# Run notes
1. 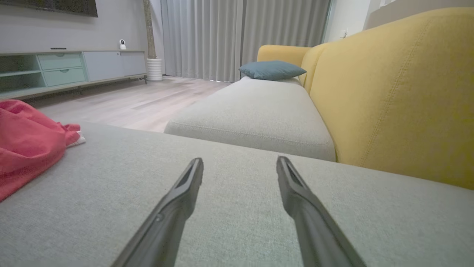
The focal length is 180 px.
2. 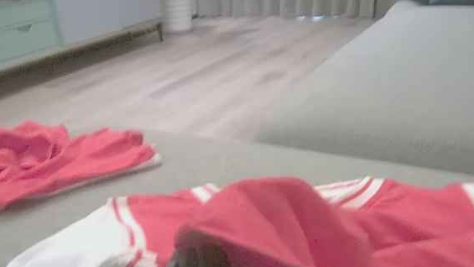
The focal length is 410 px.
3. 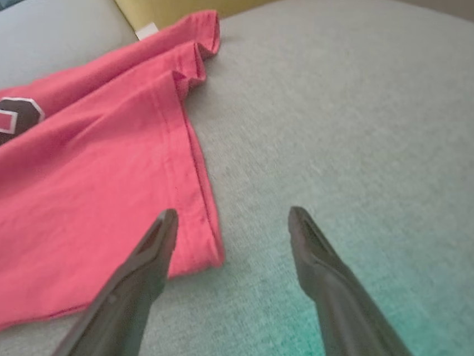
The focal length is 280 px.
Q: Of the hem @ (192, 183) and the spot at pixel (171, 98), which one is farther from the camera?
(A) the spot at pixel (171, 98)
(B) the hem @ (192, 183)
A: (A) the spot at pixel (171, 98)
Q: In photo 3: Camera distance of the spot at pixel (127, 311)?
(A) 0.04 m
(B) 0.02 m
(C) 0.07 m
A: (C) 0.07 m
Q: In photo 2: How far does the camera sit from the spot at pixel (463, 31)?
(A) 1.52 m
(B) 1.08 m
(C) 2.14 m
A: (B) 1.08 m
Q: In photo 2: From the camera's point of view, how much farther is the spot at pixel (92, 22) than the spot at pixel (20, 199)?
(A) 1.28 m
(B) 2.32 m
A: (B) 2.32 m
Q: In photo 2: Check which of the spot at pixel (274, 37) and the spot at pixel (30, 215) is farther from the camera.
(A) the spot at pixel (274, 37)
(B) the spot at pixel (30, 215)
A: (A) the spot at pixel (274, 37)
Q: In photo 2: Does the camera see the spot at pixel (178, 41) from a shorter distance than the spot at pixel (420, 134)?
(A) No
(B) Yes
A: (A) No
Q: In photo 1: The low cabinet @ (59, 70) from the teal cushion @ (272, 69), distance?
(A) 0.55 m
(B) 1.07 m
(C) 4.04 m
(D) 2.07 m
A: (D) 2.07 m
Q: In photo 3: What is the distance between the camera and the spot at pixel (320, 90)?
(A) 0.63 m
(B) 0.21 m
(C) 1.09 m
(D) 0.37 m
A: (B) 0.21 m
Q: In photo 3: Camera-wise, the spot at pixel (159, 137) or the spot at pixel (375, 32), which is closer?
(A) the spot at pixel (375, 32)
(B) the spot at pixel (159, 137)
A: (B) the spot at pixel (159, 137)
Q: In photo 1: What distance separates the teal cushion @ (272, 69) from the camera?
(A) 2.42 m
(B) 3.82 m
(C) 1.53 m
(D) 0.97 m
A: (C) 1.53 m
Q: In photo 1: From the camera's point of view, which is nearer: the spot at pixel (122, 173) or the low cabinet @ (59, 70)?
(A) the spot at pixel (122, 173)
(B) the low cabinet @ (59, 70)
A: (A) the spot at pixel (122, 173)
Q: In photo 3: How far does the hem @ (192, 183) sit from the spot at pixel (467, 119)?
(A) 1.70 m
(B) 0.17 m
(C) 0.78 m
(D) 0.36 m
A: (B) 0.17 m
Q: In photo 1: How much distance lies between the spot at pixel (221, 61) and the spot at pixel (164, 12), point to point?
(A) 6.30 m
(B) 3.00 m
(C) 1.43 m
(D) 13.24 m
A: (C) 1.43 m
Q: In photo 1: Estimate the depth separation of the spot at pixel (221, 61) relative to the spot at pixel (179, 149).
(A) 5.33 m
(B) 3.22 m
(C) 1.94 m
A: (B) 3.22 m
